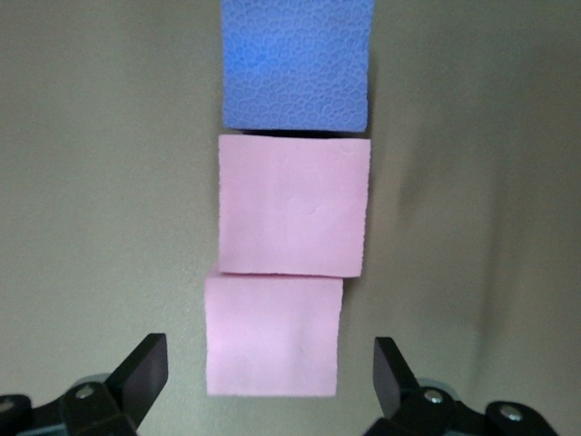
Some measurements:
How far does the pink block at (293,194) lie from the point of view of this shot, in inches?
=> 5.8
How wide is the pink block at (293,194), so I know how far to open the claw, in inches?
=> 2.4
